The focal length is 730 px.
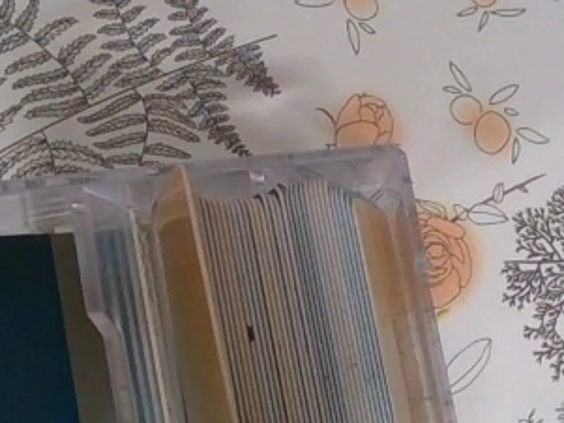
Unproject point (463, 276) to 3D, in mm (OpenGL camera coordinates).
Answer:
(50, -18, -200)

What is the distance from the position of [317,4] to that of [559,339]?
0.116 m

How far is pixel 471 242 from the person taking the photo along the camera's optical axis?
7.97 inches

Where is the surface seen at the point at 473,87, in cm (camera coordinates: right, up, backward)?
(5.5, 3.6, -21.0)

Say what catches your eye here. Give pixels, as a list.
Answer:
- clear rigid box (137,199)

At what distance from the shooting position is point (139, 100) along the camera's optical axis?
0.611 ft

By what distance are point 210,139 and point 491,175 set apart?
0.264 feet

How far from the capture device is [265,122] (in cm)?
19.3

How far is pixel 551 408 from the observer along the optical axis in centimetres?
20.1

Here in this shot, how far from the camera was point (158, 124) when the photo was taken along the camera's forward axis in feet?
0.612

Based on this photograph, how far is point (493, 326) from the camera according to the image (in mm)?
200

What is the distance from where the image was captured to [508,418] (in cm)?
19.7

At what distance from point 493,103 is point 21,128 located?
12.9cm

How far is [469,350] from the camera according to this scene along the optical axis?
19.7 cm

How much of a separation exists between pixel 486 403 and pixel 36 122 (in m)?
0.138
